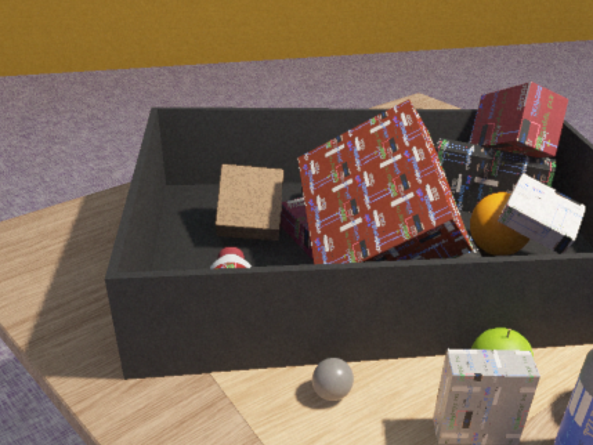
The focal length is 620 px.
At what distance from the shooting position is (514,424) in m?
0.521

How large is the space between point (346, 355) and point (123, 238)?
0.243 metres

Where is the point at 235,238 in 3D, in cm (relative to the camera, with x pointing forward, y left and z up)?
(82.2, 7.7, -2.1)

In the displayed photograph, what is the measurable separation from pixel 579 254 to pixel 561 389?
0.450 ft

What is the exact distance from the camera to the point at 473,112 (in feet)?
3.019

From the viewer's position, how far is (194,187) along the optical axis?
93.9cm

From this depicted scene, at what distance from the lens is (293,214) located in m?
0.805

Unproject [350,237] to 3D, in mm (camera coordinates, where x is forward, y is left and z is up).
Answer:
(644, -57, -15)

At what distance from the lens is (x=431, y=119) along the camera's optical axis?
92.1 cm

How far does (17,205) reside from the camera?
2.395 m

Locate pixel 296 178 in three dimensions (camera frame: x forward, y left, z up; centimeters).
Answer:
(95.4, -0.2, 6.6)

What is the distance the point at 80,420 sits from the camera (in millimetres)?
568

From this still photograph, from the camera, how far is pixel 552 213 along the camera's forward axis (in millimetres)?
706

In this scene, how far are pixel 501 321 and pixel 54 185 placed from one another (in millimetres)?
2235

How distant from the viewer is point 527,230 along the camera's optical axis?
707 mm

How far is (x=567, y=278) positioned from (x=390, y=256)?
0.180 meters
